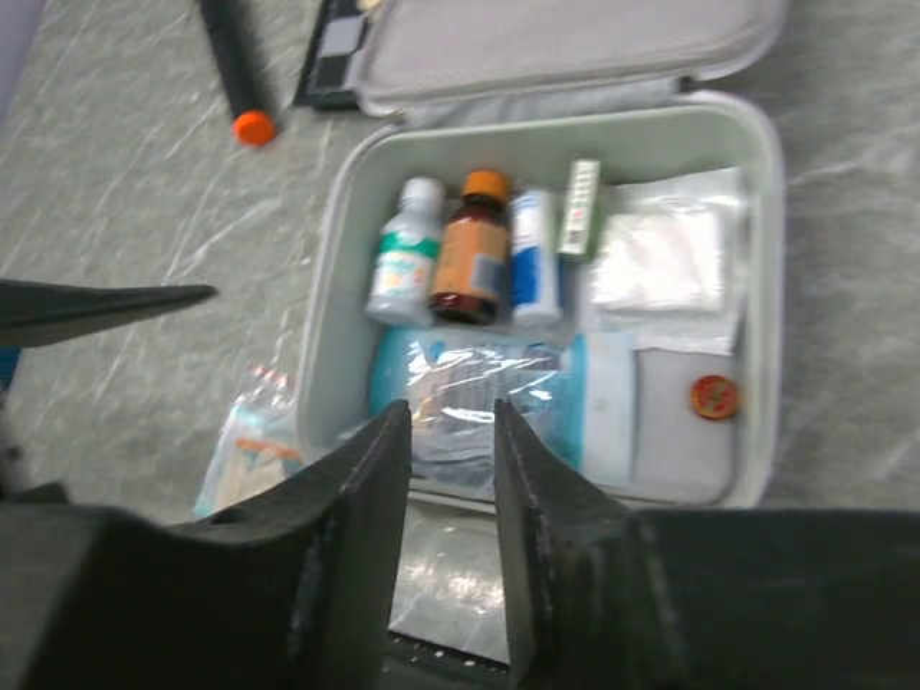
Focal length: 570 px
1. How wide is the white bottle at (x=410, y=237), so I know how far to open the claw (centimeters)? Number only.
3.9
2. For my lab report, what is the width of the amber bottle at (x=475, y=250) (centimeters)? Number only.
4.1
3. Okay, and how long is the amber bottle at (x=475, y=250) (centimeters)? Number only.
10.4
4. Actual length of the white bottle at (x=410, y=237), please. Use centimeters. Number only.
10.3
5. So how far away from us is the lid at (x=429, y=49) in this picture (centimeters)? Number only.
35.7
